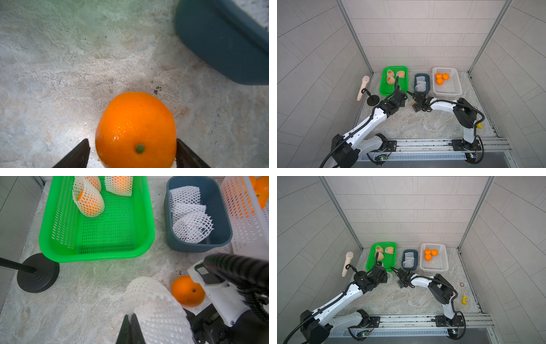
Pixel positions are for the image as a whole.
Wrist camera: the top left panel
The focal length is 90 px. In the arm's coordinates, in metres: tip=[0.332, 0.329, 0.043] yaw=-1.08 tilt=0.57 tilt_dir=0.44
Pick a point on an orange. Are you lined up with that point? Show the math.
Orange: at (135, 128)
Where the gripper would land: (131, 143)
Gap right in the image ≈ 0.001 m
Gap up in the image ≈ 0.022 m
Image right, in the arm's axes = (cos(yaw), sin(yaw)) = (cos(-1.08), sin(-1.08)) = (0.471, -0.882)
Image up, in the arm's axes = (-sin(yaw), cos(yaw)) = (0.882, 0.471)
Move = gap right * image right + gap up * image up = 0.001 * (0.471, -0.882) + 0.022 * (0.882, 0.471) = (0.020, 0.009) m
Goal = tip + move = (0.332, 0.329) + (0.020, 0.009) = (0.352, 0.338) m
Length of the move = sqrt(0.020^2 + 0.009^2) = 0.022 m
Lined up (within 0.02 m)? 0.022 >= 0.02, so no
